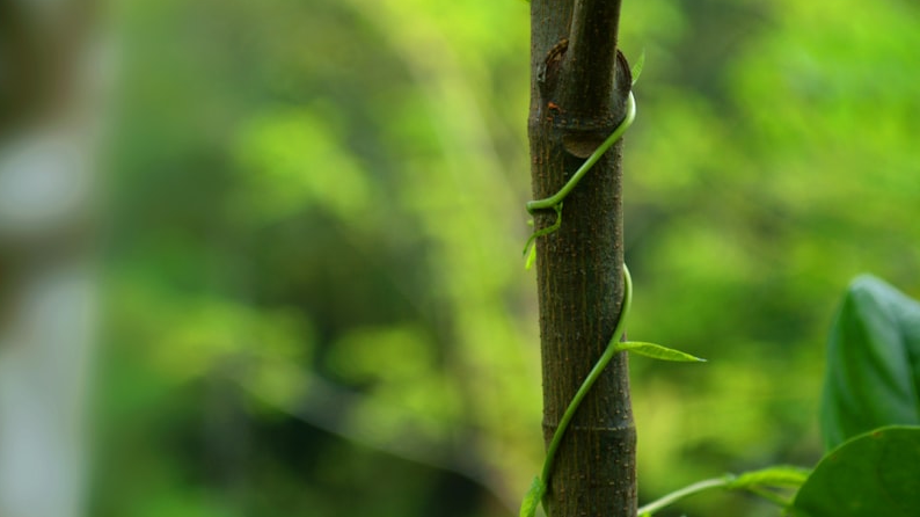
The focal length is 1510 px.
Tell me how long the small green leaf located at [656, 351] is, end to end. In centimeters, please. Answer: It's 2.4 centimeters long.
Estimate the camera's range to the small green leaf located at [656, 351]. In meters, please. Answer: Approximately 0.395 meters.
